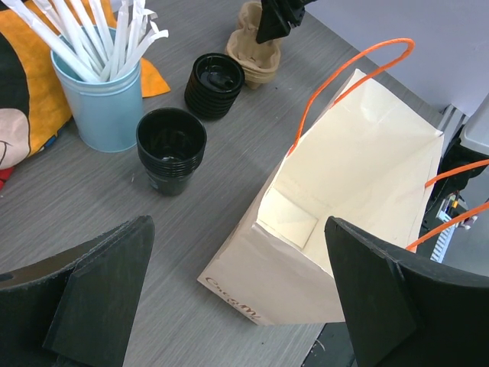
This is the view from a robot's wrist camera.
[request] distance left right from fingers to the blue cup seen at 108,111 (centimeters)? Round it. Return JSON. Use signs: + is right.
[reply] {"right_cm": -18}
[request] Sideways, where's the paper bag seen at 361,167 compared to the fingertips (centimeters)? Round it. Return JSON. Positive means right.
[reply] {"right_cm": 15}
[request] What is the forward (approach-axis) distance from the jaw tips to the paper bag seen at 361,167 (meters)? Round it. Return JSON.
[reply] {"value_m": 0.18}
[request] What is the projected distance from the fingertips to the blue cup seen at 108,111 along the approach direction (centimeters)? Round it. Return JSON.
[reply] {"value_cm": 26}
